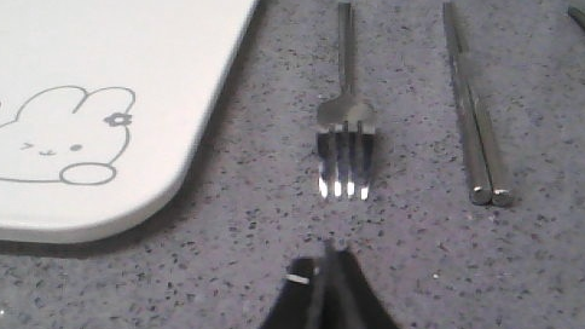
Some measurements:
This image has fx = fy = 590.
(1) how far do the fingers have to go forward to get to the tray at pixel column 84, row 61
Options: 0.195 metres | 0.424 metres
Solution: 0.195 metres
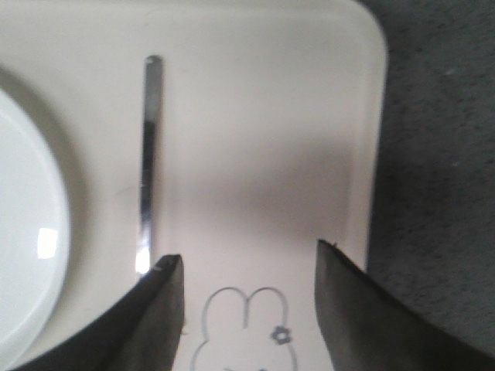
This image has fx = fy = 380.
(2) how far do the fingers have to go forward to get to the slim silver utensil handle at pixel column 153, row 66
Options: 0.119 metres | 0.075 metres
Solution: 0.119 metres
